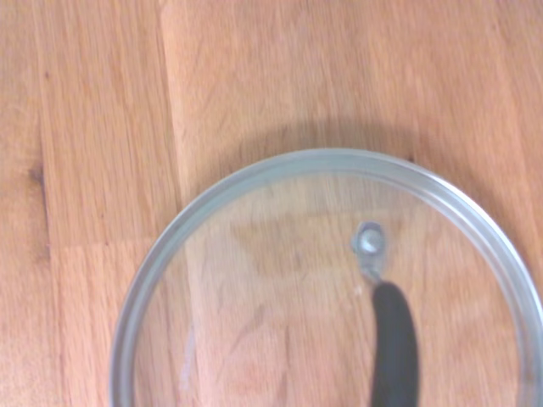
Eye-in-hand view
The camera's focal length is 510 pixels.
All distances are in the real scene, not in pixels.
Give me the direct distance from the spot at x=198, y=246 to the spot at x=275, y=378. A rough figure will do. -> About 66 mm, straight-line.
Find the depth of the spot at x=198, y=296. A rough figure will do. -> It's 221 mm away.
Estimate how far from the lens the spot at x=165, y=102 is. A rough figure will do. -> The spot at x=165, y=102 sits about 230 mm away.
What's the range from the camera to the spot at x=336, y=320? A rough figure will do. -> 228 mm from the camera.
